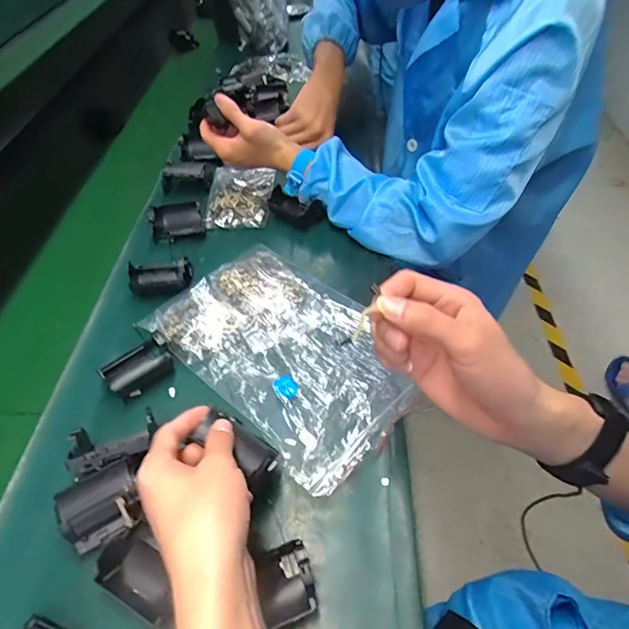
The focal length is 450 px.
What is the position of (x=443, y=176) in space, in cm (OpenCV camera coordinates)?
(15.2, -16.3, 52.4)

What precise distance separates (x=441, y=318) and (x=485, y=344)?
0.102ft

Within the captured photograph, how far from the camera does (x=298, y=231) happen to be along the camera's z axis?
2.014 ft

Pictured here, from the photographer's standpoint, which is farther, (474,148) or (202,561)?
(474,148)

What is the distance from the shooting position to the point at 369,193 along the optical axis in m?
0.569

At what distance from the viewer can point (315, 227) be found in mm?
607

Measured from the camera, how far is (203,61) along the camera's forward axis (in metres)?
1.107

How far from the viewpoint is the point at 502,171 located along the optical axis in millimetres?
504

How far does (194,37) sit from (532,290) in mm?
1189

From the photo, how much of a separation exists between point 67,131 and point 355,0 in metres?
0.634

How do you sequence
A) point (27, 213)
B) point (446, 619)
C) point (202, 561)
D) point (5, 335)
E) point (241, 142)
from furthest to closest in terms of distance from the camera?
point (27, 213)
point (241, 142)
point (5, 335)
point (446, 619)
point (202, 561)

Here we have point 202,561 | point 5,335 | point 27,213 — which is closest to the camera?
point 202,561

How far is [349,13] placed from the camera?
2.451 ft

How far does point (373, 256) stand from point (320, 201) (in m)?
0.106

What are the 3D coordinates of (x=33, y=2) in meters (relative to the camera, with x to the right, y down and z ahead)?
(-1.019, -1.130, 1.611)

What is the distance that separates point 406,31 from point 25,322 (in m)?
0.662

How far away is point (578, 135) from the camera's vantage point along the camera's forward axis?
2.003 ft

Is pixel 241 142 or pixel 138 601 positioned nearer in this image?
pixel 138 601

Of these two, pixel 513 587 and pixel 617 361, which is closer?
pixel 513 587

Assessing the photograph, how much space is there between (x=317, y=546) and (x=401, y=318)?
0.687ft

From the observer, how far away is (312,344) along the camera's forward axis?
18.78 inches

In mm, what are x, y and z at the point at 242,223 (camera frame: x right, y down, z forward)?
(-101, -128, 622)

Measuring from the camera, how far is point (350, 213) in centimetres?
58.8
